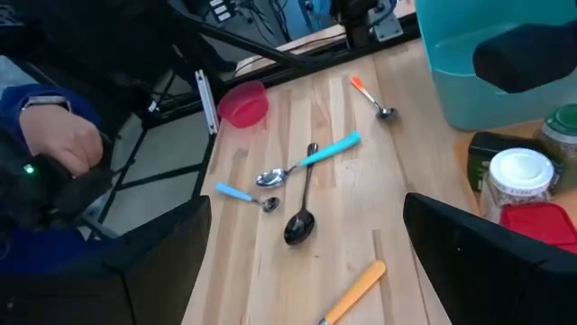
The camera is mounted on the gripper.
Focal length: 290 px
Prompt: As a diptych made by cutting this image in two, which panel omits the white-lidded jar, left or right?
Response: Left.

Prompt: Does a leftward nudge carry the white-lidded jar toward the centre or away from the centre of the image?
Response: Toward the centre.

